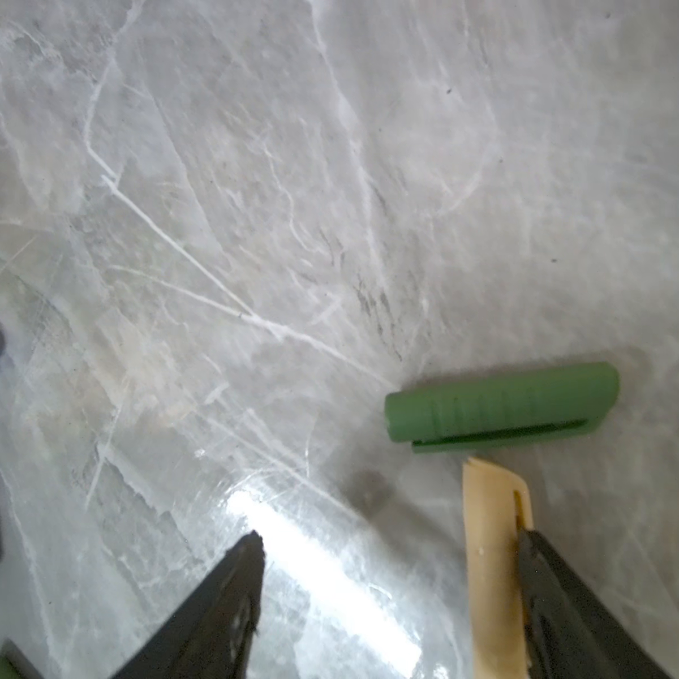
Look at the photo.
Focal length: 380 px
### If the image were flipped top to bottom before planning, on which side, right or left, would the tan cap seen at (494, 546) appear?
right

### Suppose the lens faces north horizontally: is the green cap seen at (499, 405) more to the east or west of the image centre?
east

